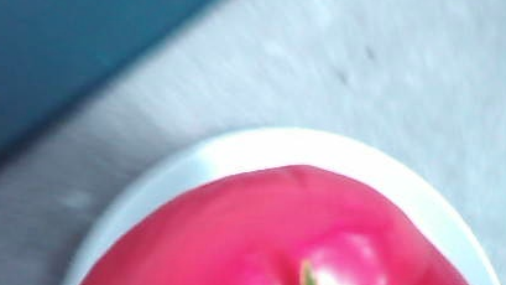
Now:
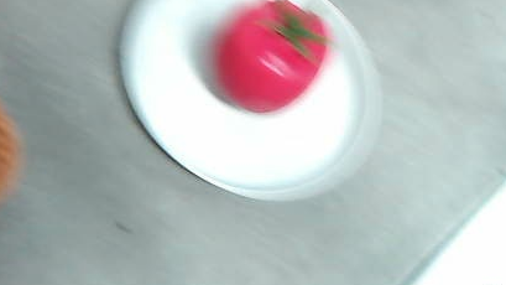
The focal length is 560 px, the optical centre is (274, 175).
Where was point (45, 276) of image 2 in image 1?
out of view
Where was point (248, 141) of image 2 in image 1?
out of view
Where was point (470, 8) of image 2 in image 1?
out of view
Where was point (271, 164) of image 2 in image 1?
out of view
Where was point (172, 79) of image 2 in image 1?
out of view
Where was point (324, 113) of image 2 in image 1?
out of view
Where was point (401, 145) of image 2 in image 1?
out of view
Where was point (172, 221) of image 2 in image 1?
out of view
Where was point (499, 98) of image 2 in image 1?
out of view
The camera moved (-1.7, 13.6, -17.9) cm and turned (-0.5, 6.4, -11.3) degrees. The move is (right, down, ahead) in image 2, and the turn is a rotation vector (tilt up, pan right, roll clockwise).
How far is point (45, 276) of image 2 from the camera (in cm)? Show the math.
Same point in image 1: out of view, so can't triangulate
Depth ≈ 32.8 cm
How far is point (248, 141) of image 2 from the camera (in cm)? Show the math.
Same point in image 1: out of view, so can't triangulate
Depth ≈ 40.3 cm
